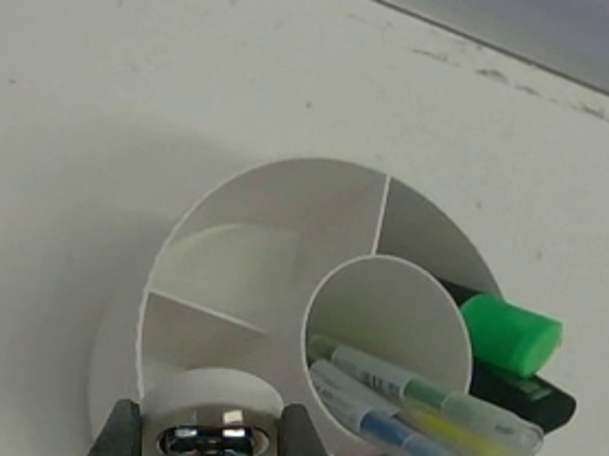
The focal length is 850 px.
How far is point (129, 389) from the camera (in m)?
0.261
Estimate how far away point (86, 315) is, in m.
0.350
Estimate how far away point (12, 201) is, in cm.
34.8
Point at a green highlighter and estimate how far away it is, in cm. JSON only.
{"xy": [511, 337], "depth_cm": 29.5}
